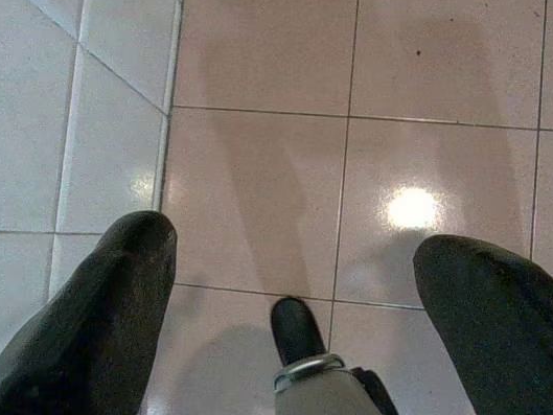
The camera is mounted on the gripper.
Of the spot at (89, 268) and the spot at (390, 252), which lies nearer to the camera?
The spot at (89, 268), it seems.
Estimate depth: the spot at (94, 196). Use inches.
About 18.3 in.
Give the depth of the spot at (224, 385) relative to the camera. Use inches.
About 26.3 in.
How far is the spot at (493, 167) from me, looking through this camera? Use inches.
I'd estimate 25.0 in.
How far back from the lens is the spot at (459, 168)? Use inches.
Maybe 25.1 in.
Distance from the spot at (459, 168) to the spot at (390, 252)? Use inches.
They're about 6.3 in apart.
